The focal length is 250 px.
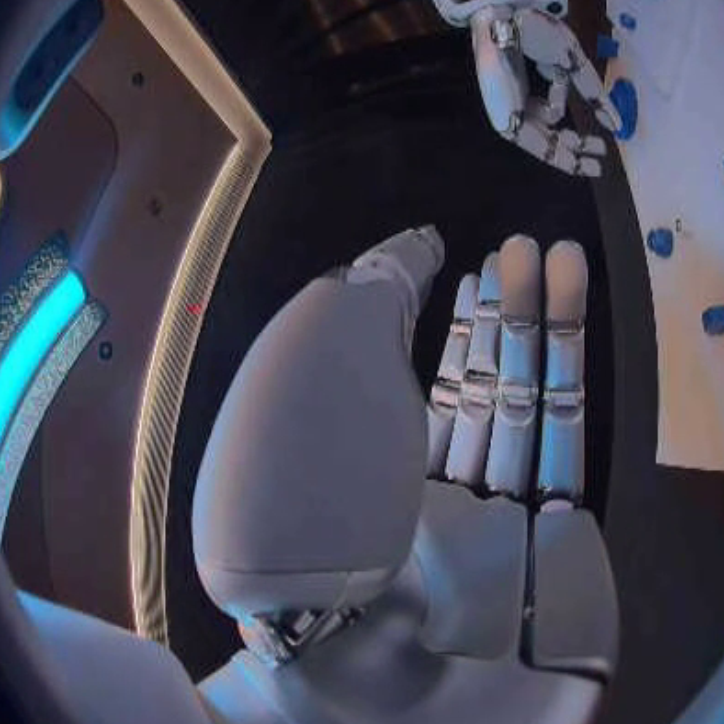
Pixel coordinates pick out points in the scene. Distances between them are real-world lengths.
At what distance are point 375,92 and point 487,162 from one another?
33.57 inches

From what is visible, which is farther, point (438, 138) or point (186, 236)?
point (186, 236)

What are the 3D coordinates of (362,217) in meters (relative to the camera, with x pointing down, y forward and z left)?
(-0.404, 0.810, 0.004)

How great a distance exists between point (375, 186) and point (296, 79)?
1026 millimetres

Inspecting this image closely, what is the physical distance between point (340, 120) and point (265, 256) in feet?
2.443

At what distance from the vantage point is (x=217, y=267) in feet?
3.664

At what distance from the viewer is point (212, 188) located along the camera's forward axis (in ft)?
3.521

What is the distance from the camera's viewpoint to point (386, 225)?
0.753 m

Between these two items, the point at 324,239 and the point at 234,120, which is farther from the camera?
the point at 234,120

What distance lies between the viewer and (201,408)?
3.028 feet

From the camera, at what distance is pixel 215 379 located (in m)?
0.918

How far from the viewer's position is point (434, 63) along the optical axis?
876mm

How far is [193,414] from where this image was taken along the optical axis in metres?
0.939

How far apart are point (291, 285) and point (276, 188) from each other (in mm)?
593

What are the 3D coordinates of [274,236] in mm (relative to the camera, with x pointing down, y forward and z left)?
(-430, 997, 391)

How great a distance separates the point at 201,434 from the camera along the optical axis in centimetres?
89.0

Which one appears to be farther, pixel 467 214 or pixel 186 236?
pixel 186 236

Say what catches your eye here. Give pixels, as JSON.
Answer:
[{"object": "board", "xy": [723, 223]}]
